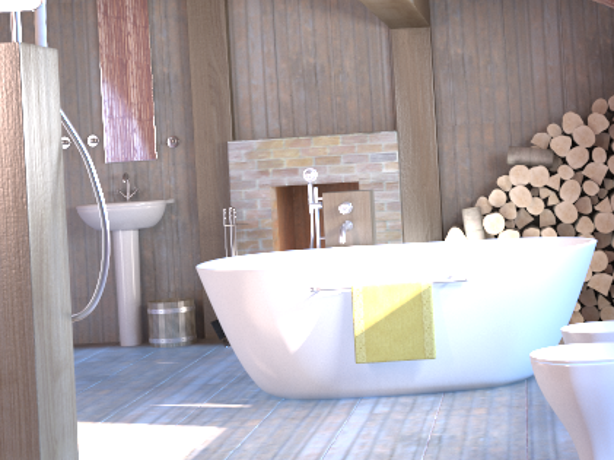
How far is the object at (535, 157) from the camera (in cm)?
825.4
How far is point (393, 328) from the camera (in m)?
5.893
